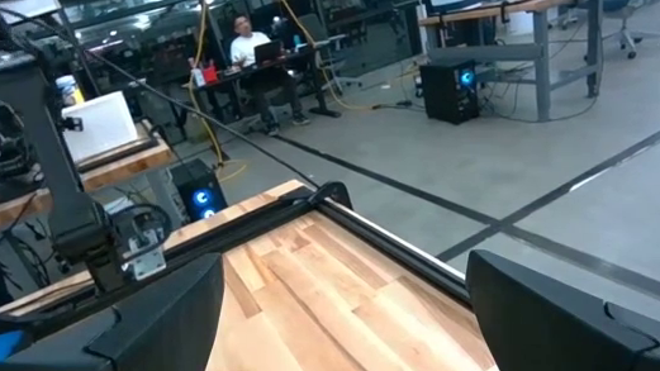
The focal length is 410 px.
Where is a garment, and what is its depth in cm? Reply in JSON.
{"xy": [243, 43], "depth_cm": 416.6}
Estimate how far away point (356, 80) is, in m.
5.203
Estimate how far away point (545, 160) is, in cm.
255.3
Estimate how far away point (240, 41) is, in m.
4.139
